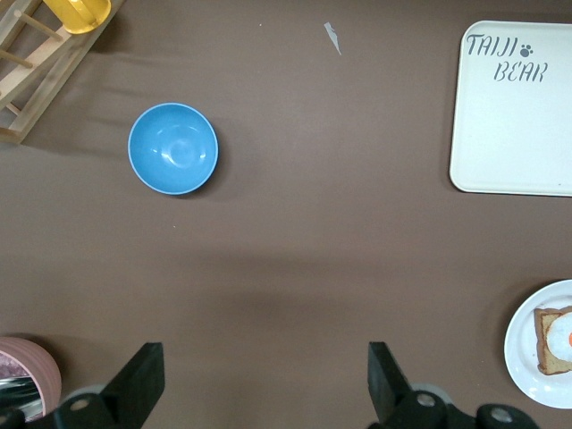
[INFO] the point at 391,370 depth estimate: 122 millimeters.
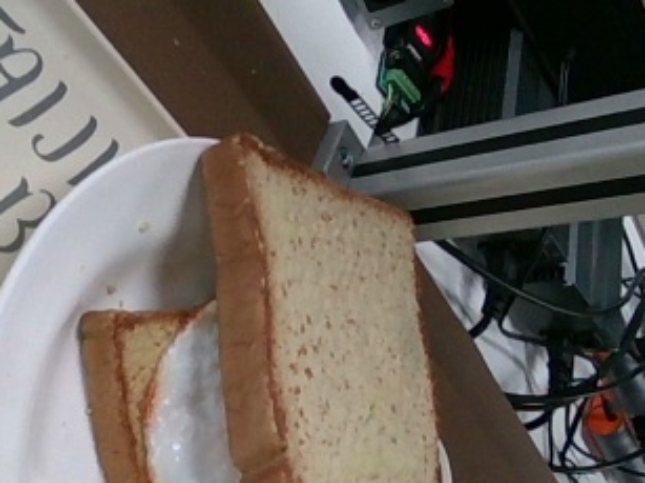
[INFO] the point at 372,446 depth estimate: 285 millimeters.
